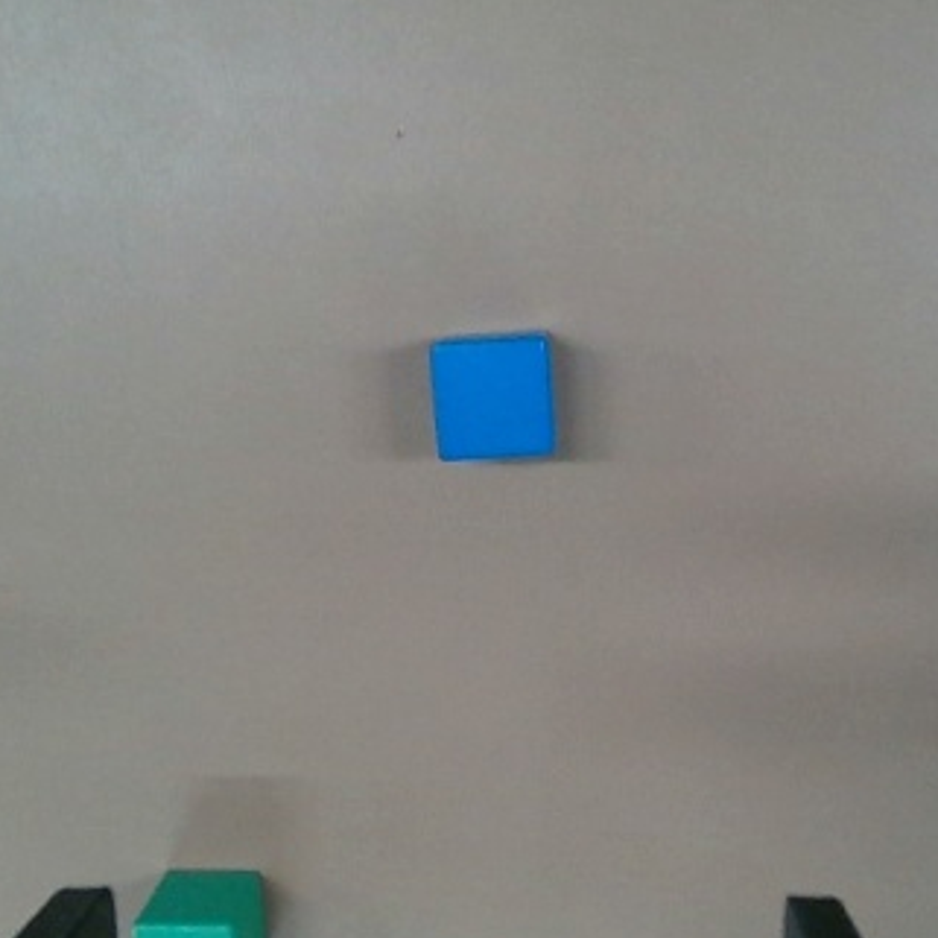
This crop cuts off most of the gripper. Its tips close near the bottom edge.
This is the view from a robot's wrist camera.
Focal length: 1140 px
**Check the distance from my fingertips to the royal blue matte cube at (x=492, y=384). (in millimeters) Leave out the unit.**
327

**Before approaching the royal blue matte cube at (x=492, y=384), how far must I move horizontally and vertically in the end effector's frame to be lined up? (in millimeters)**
4 left and 77 up

